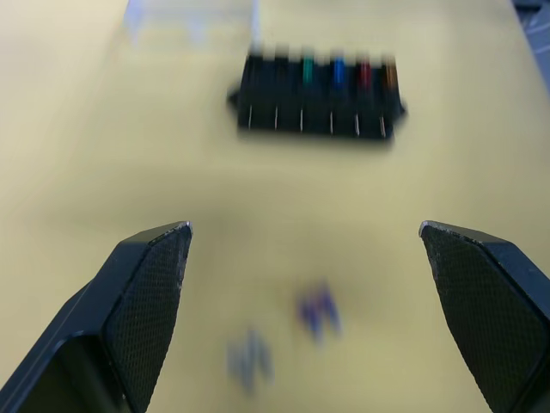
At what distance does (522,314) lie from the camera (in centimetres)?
6.0

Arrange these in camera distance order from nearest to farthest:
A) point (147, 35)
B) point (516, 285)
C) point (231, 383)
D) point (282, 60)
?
point (516, 285), point (231, 383), point (282, 60), point (147, 35)

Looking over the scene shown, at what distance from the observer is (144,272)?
69 millimetres

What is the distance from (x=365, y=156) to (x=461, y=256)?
4.99 inches

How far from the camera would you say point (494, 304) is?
68mm

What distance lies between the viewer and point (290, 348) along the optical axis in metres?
0.139

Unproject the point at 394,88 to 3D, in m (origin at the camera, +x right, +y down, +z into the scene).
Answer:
(0.067, -0.065, 0.190)

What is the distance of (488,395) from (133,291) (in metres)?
0.076

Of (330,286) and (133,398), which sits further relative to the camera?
(330,286)

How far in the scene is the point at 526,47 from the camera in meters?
0.254

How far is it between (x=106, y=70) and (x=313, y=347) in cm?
22.7

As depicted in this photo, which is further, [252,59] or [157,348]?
[252,59]

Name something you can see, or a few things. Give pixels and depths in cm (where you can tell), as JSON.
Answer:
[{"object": "grey fuse", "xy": [250, 360], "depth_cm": 13.4}, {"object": "clear cover", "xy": [193, 18]}]

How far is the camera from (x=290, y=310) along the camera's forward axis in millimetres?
147

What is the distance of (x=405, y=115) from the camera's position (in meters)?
0.215

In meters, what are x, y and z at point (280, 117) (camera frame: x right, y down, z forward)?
(0.004, -0.050, 0.198)

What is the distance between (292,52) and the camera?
0.792 feet

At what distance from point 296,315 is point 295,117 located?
0.111 metres
